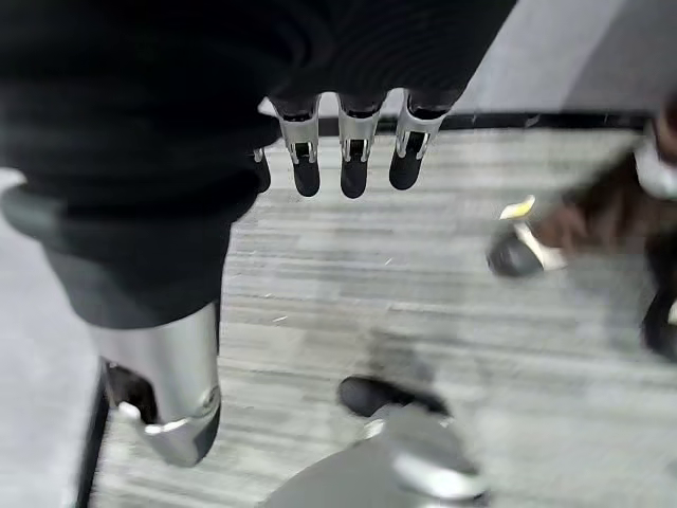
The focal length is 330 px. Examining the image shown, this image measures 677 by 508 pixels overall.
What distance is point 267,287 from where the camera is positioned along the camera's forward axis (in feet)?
2.168

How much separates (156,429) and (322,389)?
1.731ft

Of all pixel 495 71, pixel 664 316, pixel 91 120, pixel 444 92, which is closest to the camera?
pixel 91 120

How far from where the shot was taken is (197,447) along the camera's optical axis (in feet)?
0.291

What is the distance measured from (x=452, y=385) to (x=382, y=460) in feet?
1.088

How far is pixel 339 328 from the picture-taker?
0.596m

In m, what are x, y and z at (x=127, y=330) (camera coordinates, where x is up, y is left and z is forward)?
(-0.011, 0.036, 0.062)

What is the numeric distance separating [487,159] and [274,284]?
0.459 meters

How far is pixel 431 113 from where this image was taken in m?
0.125

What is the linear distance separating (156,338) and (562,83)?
2.473ft

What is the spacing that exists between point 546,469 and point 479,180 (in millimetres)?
465

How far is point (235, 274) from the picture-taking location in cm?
68.7

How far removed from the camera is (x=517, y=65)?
0.550m

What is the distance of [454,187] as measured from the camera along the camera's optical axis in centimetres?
60.8

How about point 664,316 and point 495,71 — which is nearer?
point 664,316

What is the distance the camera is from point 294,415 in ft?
1.901

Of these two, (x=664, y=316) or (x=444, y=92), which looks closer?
(x=444, y=92)

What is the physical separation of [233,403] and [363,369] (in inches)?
9.92

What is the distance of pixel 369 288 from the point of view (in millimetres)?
599

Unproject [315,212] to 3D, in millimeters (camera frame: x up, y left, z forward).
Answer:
(117, 9, 670)

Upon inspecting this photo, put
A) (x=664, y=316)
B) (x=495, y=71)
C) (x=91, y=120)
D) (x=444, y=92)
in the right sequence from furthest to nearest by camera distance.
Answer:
(x=495, y=71)
(x=664, y=316)
(x=444, y=92)
(x=91, y=120)

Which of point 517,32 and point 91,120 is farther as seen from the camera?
point 517,32

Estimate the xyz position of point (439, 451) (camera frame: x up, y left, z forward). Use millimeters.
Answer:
(-149, -98, 274)
